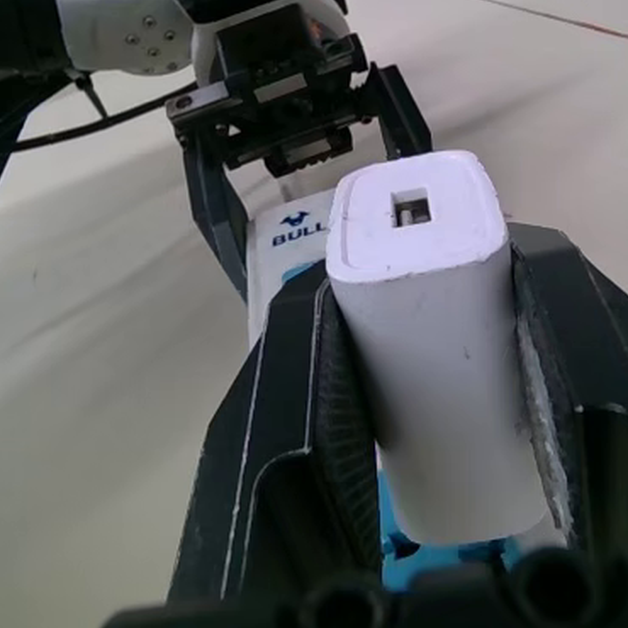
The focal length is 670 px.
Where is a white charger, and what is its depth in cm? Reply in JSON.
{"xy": [435, 340], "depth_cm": 8.0}
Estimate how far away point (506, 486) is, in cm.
8.9
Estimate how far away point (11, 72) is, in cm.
28.8
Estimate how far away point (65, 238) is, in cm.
36.6
